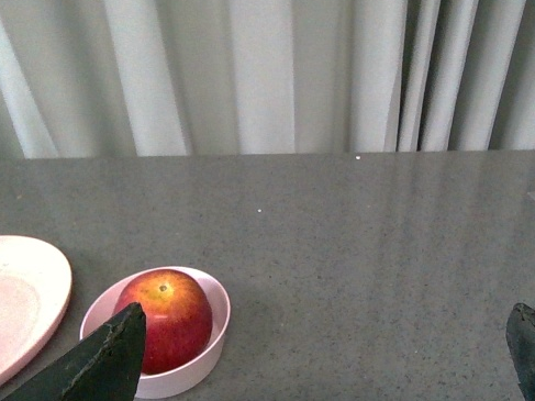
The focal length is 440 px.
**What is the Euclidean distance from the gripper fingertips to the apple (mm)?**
256 mm

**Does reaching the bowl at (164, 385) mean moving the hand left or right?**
Left

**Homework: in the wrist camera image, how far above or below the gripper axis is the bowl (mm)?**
Down 204 mm

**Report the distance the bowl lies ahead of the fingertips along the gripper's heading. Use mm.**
144 mm

